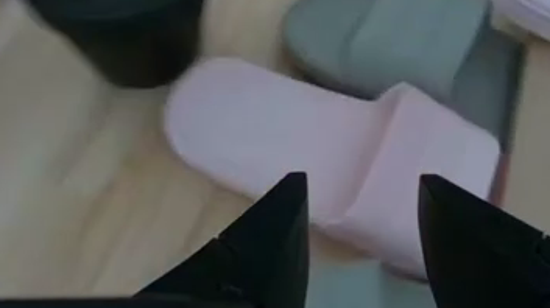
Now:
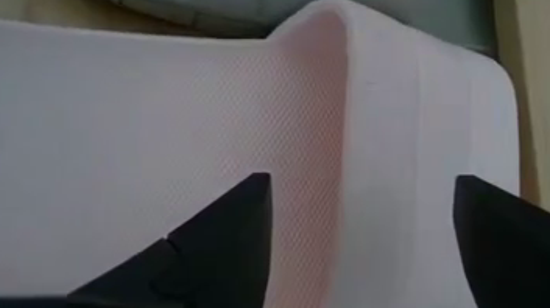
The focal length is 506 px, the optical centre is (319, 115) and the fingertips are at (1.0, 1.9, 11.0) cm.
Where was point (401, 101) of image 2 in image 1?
[419, 133]
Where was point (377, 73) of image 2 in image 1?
[411, 117]
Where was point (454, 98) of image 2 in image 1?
[453, 141]
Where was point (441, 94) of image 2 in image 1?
[446, 137]
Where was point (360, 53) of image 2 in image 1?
[405, 106]
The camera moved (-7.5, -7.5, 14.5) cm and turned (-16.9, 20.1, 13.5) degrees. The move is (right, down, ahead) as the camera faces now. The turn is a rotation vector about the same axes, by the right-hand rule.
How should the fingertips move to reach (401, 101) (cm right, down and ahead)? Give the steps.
Same point in image 1: (419, 133)
Lens distortion: small
With the camera's turn undone = (419, 133) rotated by (16.9, -20.1, -13.5) degrees = (223, -22)
Parallax in x = 223 - 401 = -178 px
Pixels from centre = 223 - 319 = -96 px
Depth = (focal length * move right - pixels from centre * move ahead) / parallax = (506 * (-7.5) - (-96) * 14.5) / (-178) = (-3795 - (-1392)) / (-178) = -2403 / (-178) = 13.5 cm
Right of the camera = (x - centre x) * depth / focal length = (401 - 319) * 13.5 / 506 = 2.2 cm
Down from the camera = (y - centre y) * depth / focal length = (101 - 115) * 13.5 / 506 = -0.4 cm
Offset = (right, down, depth) - fingertips = (2.2, -0.4, 13.5) - (1.0, 1.9, 11.0) = (1.2, -2.3, 2.5) cm
Between the fingers? no
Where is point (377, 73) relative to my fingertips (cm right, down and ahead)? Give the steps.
Same point in image 1: (411, 117)
Lens distortion: small
With the camera's turn undone = (411, 117) rotated by (16.9, -20.1, -13.5) degrees = (211, -38)
Parallax in x = 211 - 377 = -166 px
Pixels from centre = 211 - 319 = -108 px
Depth = (focal length * move right - pixels from centre * move ahead) / parallax = (506 * (-7.5) - (-108) * 14.5) / (-166) = (-3795 - (-1566)) / (-166) = -2229 / (-166) = 13.4 cm
Right of the camera = (x - centre x) * depth / focal length = (377 - 319) * 13.4 / 506 = 1.5 cm
Down from the camera = (y - centre y) * depth / focal length = (73 - 115) * 13.4 / 506 = -1.1 cm
Offset = (right, down, depth) - fingertips = (1.5, -1.1, 13.4) - (1.0, 1.9, 11.0) = (0.5, -3.0, 2.4) cm
Between the fingers? no
